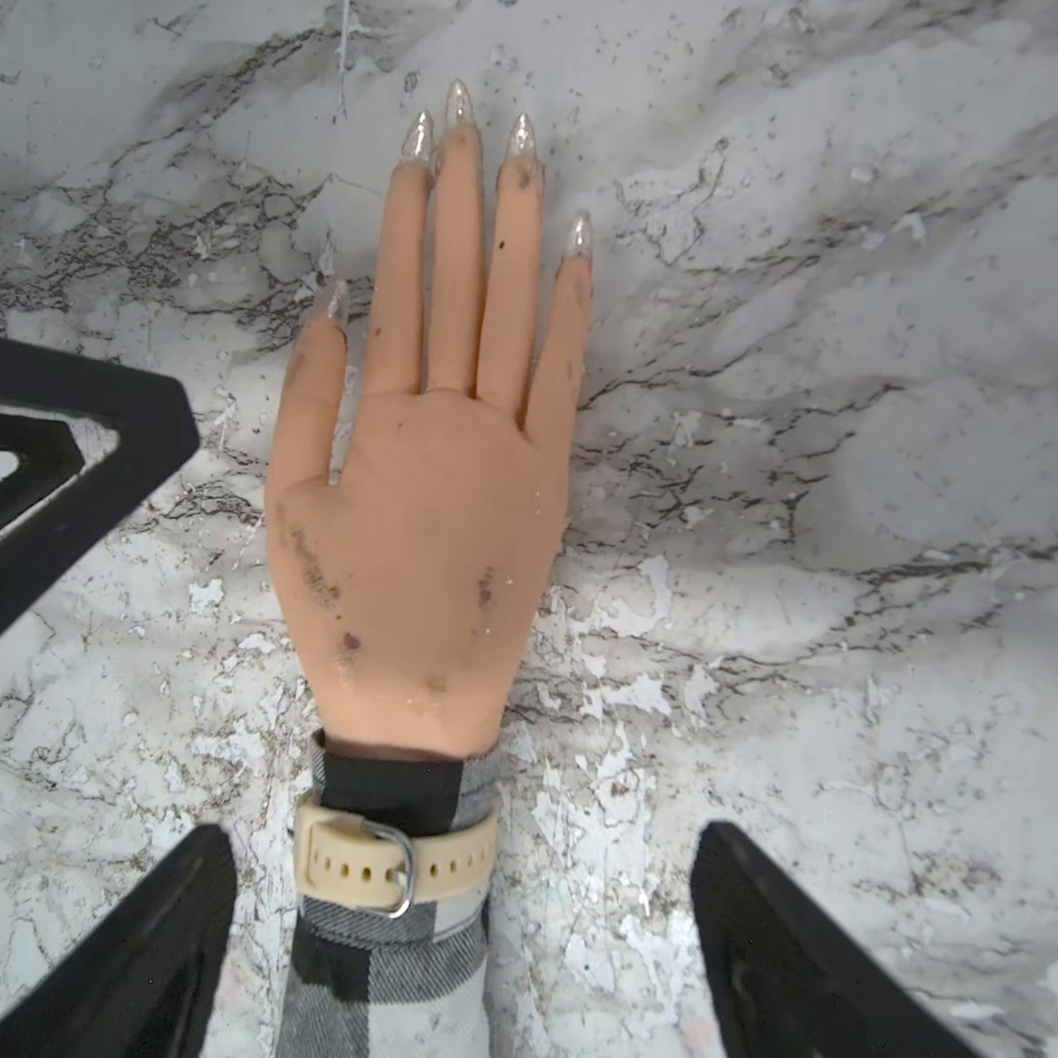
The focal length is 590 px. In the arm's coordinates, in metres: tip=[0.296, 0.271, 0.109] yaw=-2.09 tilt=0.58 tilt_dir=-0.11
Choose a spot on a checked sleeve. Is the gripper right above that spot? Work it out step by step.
Checked sleeve: pixel (384, 990)
Going straight down, the gripper lands at: (528, 711)
Offset right in the image ≈ -0.029 m
Offset up in the image ≈ -0.054 m
Image right, in the arm's axes = (cos(yaw), sin(yaw)) = (cos(-2.09), sin(-2.09)) = (-0.496, -0.868)
Image up, in the arm's axes = (-sin(yaw), cos(yaw)) = (0.868, -0.496)
Move = offset right · image right + offset up · image up = -0.029 · (-0.496, -0.868) + (-0.054) · (0.868, -0.496) = (-0.032, 0.052) m
New position = tip + move = (0.296, 0.271) + (-0.032, 0.052) = (0.264, 0.323) m
Distance to move = √((-0.032)² + 0.052²) = 0.061 m
Lined up (within 0.02 m)? 0.061 ≥ 0.02, so no
